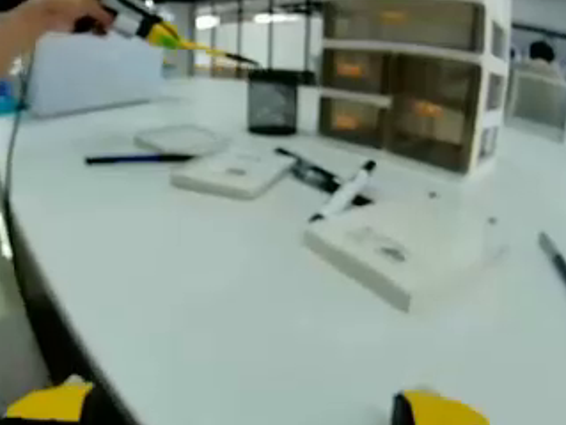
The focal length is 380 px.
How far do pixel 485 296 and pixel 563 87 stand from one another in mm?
2374

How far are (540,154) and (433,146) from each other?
405 millimetres

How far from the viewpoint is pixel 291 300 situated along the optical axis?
0.195 metres

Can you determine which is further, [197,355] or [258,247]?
[258,247]

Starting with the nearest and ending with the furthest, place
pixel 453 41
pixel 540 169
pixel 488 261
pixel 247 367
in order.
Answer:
pixel 247 367 → pixel 488 261 → pixel 453 41 → pixel 540 169

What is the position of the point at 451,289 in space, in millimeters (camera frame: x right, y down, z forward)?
(101, 45, 206)

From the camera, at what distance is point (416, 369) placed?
0.150 meters

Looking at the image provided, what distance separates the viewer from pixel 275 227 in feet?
0.898

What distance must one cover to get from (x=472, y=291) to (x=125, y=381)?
196mm

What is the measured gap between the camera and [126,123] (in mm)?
651

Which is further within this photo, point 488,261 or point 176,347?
point 488,261

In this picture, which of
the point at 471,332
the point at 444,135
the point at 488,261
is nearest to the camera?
the point at 471,332

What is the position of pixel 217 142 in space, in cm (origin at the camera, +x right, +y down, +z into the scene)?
(-8.7, -9.4, 49.4)

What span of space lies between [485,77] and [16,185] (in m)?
0.531

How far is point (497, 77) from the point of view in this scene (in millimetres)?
401

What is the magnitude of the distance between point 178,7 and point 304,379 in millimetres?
6837

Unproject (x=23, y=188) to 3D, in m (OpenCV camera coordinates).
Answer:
(-0.270, -0.026, 0.327)

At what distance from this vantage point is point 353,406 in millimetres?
132

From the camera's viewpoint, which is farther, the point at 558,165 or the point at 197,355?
the point at 558,165

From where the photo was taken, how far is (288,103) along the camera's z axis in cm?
54.8

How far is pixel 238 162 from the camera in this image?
1.243 feet

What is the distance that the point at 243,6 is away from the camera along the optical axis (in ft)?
18.338

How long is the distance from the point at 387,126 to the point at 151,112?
0.527 meters
